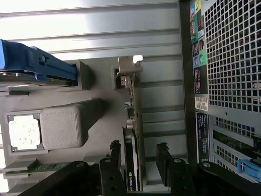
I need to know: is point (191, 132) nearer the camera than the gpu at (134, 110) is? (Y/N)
N
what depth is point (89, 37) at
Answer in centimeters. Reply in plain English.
Relative to the camera, point (89, 37) sits at a depth of 24.5 cm.
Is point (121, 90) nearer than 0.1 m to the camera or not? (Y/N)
N
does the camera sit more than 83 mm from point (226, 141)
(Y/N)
Y
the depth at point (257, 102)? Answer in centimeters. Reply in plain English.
The camera sees point (257, 102) at a depth of 12.3 cm.
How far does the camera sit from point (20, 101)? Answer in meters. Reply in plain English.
The range from the camera to point (20, 101) is 0.241 m.
